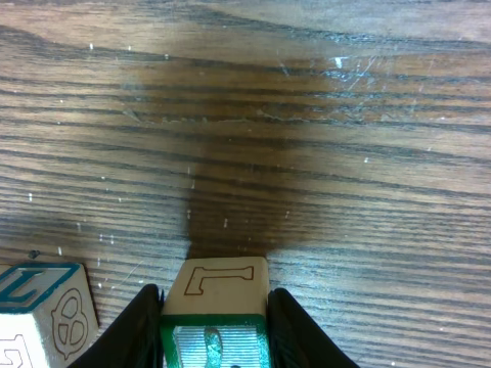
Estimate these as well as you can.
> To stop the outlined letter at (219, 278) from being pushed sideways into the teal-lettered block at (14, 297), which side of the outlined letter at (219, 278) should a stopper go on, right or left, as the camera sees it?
left
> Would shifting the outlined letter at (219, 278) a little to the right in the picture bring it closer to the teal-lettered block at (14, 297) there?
no
